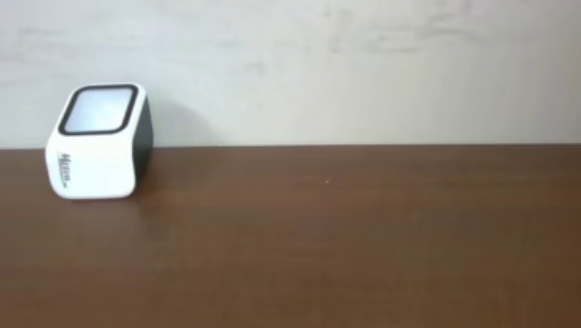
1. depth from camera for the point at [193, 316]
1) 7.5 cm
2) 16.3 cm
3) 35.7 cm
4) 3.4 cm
3)
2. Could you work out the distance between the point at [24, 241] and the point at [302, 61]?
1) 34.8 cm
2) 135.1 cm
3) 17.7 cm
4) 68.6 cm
1)
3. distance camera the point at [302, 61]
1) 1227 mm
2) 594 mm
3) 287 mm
2)
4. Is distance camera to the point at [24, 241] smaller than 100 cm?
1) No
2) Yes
2)
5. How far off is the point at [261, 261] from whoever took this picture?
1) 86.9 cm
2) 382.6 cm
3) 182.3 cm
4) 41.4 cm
4)
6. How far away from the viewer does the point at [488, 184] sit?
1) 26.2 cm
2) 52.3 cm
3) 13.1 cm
2)
